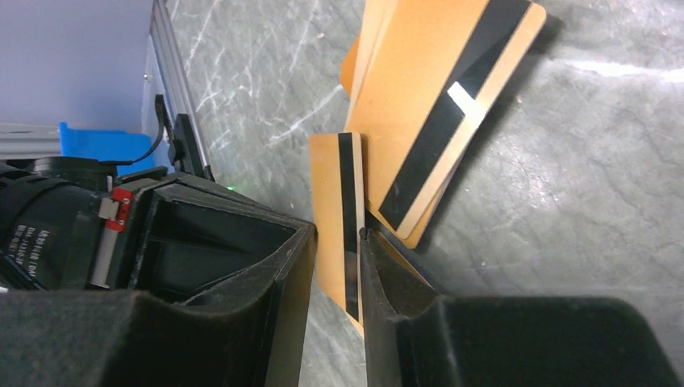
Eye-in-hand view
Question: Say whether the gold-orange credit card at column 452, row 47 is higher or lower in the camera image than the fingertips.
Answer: Higher.

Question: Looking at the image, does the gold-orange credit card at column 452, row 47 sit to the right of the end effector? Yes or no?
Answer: Yes.

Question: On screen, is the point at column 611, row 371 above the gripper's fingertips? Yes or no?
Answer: No.

